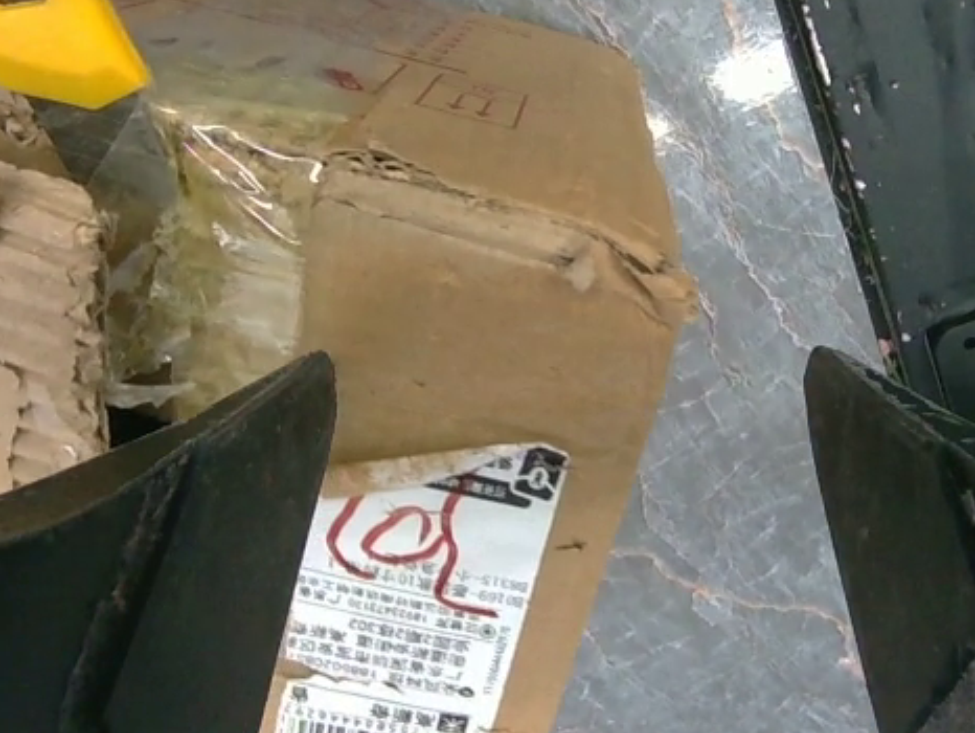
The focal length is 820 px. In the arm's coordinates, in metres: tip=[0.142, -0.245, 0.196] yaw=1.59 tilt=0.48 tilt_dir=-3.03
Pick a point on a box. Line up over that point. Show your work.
Box: pixel (496, 287)
Going straight down, the gripper lands at: (569, 363)
Gap right in the picture ≈ -0.013 m
Gap up in the picture ≈ 0.016 m
Picture right, in the arm's axes = (cos(yaw), sin(yaw)) = (cos(1.59), sin(1.59)) = (-0.019, 1.000)
Picture up, in the arm's axes = (-sin(yaw), cos(yaw)) = (-1.000, -0.019)
Move = gap right × picture right + gap up × picture up = -0.013 × (-0.019, 1.000) + 0.016 × (-1.000, -0.019) = (-0.016, -0.013) m
Target = tip + move = (0.142, -0.245) + (-0.016, -0.013) = (0.126, -0.258) m
Length of the move = √((-0.016)² + (-0.013)²) = 0.021 m
Already lined up (within 0.02 m)? 0.021 ≥ 0.02, so no
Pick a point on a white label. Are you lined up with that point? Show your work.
White label: pixel (413, 589)
Going straight down, the gripper lands at: (569, 363)
Gap right in the picture ≈ -0.035 m
Gap up in the picture ≈ -0.058 m
Picture right, in the arm's axes = (cos(yaw), sin(yaw)) = (cos(1.59), sin(1.59)) = (-0.019, 1.000)
Picture up, in the arm's axes = (-sin(yaw), cos(yaw)) = (-1.000, -0.019)
Move = gap right × picture right + gap up × picture up = -0.035 × (-0.019, 1.000) + (-0.058) × (-1.000, -0.019) = (0.059, -0.034) m
Target = tip + move = (0.142, -0.245) + (0.059, -0.034) = (0.201, -0.279) m
Length of the move = √(0.059² + (-0.034)²) = 0.068 m
Lined up (within 0.02 m)? 0.068 ≥ 0.02, so no
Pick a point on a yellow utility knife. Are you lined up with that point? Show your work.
Yellow utility knife: pixel (51, 40)
Going straight down, the gripper lands at: (569, 363)
Gap right in the picture ≈ -0.078 m
Gap up in the picture ≈ 0.061 m
Picture right, in the arm's axes = (cos(yaw), sin(yaw)) = (cos(1.59), sin(1.59)) = (-0.019, 1.000)
Picture up, in the arm's axes = (-sin(yaw), cos(yaw)) = (-1.000, -0.019)
Move = gap right × picture right + gap up × picture up = -0.078 × (-0.019, 1.000) + 0.061 × (-1.000, -0.019) = (-0.060, -0.079) m
Target = tip + move = (0.142, -0.245) + (-0.060, -0.079) = (0.082, -0.324) m
Length of the move = √((-0.060)² + (-0.079)²) = 0.099 m
Lined up (within 0.02 m)? 0.099 ≥ 0.02, so no
